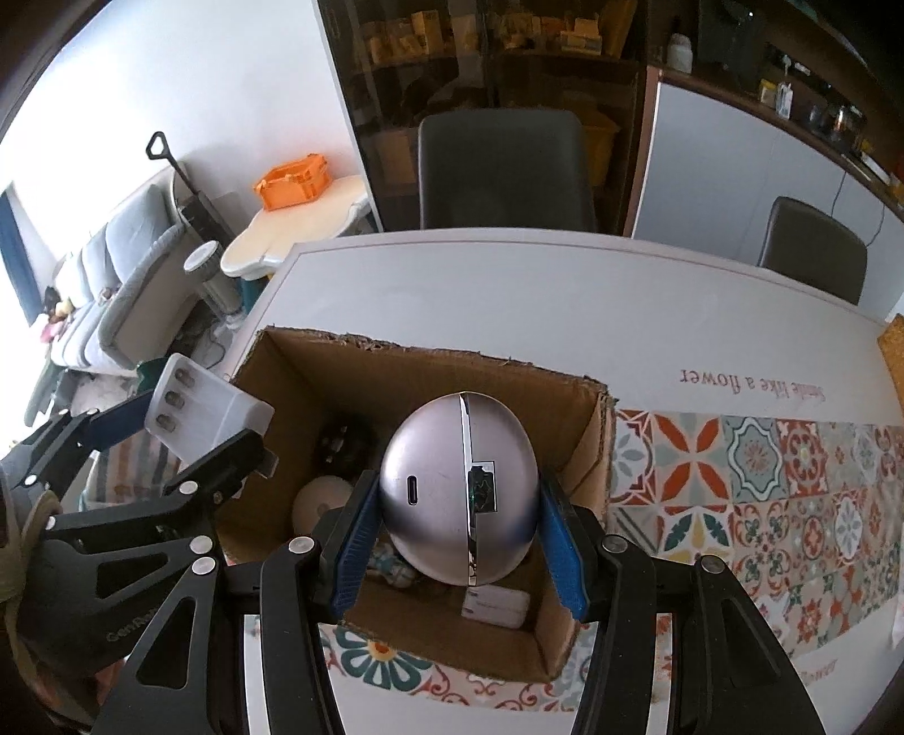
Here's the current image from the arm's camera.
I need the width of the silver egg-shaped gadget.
Probably around 0.049 m.

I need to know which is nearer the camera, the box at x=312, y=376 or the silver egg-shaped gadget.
It looks like the silver egg-shaped gadget is nearer.

